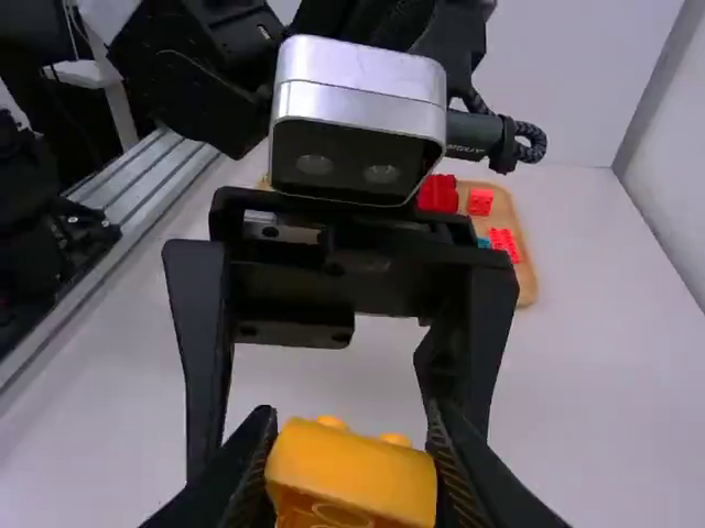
camera to the spot at (83, 413) distance pls
Answer in m. Its depth is about 0.368 m.
The block near (350, 472) and the spot at (141, 211): distance (m)? The distance is about 0.547 m.
Which is closer to the camera if you compare the block near (350, 472) and the spot at (310, 404)? The block near (350, 472).
